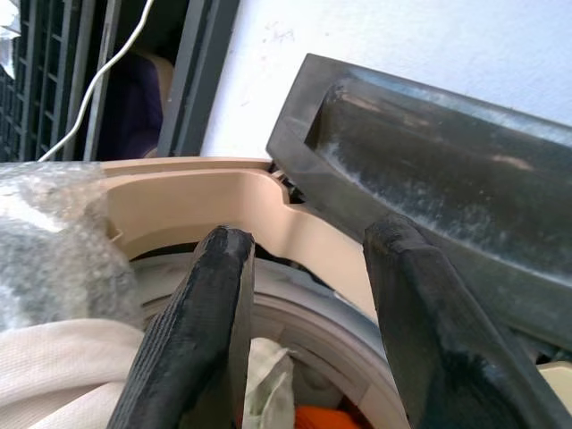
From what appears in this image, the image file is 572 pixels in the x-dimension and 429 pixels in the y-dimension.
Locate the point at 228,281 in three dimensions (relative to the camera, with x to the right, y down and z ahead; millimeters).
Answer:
(-11, 13, 68)

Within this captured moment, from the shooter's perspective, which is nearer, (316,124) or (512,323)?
(512,323)

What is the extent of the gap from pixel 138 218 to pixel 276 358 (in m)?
0.207

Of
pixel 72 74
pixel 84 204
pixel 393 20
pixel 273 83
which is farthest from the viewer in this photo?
pixel 72 74

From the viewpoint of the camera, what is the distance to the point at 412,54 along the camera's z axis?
21.38 inches

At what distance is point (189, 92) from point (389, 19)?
1.459 feet

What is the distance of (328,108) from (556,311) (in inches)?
11.67

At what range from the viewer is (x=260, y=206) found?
0.463 metres

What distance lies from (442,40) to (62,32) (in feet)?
4.190

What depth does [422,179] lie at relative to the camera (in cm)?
37.4

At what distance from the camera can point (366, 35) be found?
0.586 metres

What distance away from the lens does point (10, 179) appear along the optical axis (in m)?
0.255

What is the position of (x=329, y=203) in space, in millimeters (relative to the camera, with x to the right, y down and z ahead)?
(48, -7, 415)

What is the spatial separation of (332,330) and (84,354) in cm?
36.2

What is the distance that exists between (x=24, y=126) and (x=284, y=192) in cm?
137.3

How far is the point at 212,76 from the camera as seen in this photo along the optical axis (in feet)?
2.611

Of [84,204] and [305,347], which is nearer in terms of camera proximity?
[84,204]

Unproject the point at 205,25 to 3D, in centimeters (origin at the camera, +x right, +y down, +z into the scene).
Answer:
(-17.2, -38.6, 75.8)

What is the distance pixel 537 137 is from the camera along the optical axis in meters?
0.305

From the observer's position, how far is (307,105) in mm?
443

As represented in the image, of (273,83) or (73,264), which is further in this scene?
(273,83)

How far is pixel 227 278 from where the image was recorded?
6.8 cm

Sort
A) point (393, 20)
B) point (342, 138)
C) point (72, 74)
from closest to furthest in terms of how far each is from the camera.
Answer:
point (342, 138)
point (393, 20)
point (72, 74)
